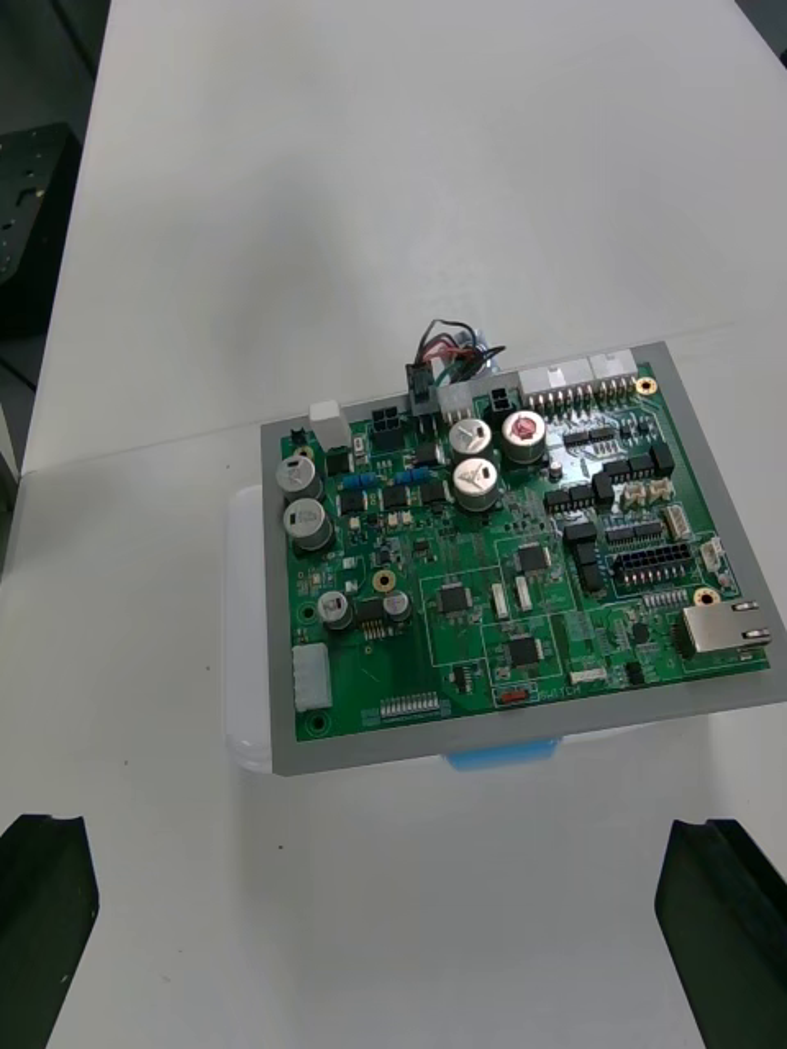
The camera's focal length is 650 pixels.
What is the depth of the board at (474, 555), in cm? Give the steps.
Real size: about 17.2 cm
Edge pixels: (289, 587), (709, 515)
Size in pixels = sqrt((709 - 289)^2 + (587 - 515)^2) = 426 px
Distance = focal length * real size / size in pixels = 650 * 17.2 / 426 = 26.2 cm
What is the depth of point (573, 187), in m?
0.561
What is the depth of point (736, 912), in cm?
8.0
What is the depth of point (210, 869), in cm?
35.5
